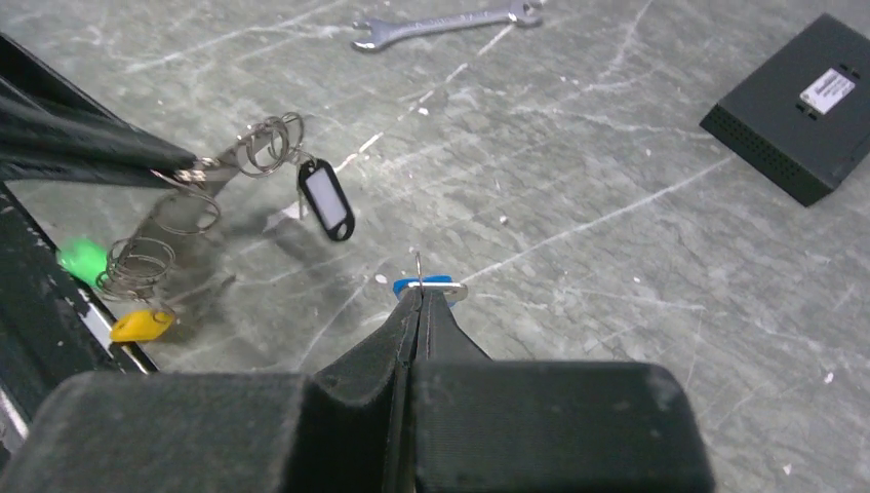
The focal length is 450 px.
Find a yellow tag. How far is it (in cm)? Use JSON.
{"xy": [143, 326], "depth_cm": 27.3}
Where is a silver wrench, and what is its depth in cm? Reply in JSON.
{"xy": [388, 31], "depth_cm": 38.3}
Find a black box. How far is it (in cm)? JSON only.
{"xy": [789, 120], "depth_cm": 33.0}
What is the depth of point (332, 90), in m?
0.359
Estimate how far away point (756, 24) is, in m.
0.407
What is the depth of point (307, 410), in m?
0.035
